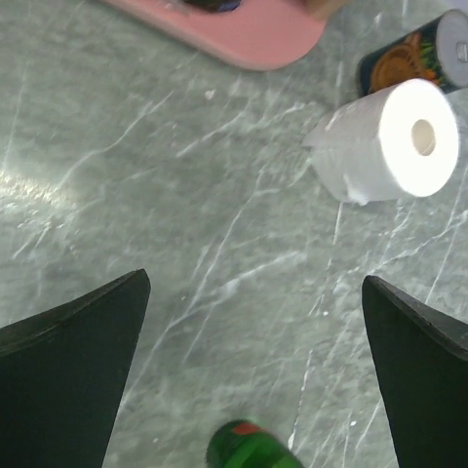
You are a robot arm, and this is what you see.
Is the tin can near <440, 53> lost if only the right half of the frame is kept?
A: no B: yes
A
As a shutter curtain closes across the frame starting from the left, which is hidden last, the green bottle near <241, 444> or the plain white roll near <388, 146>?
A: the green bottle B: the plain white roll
B
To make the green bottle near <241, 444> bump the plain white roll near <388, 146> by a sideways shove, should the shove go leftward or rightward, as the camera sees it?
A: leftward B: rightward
B
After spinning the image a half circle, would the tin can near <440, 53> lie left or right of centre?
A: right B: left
B
